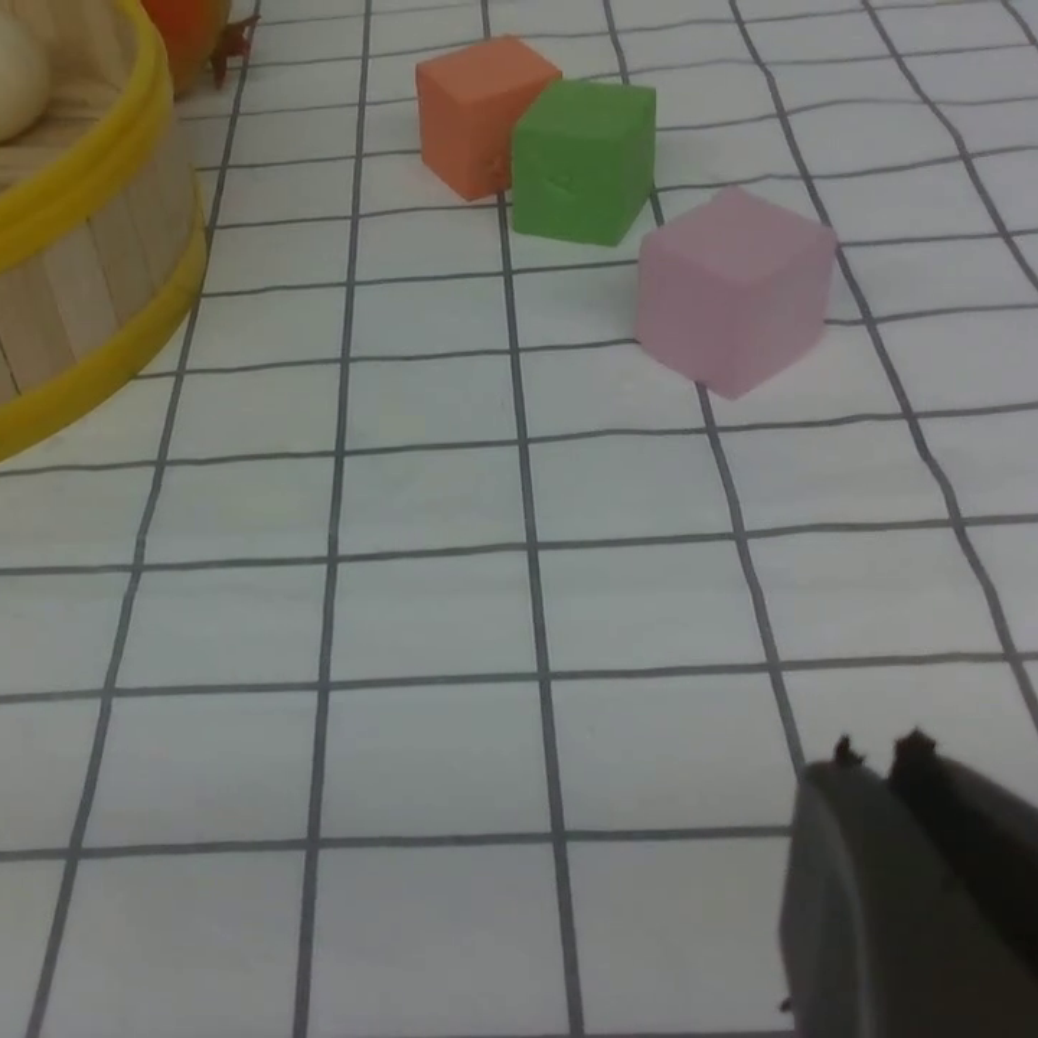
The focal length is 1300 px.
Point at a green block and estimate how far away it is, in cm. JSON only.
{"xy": [586, 124], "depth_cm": 38.1}
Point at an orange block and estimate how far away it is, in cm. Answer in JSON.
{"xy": [483, 81], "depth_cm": 41.1}
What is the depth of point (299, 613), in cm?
30.3
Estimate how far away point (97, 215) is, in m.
0.345
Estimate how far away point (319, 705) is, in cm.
28.1
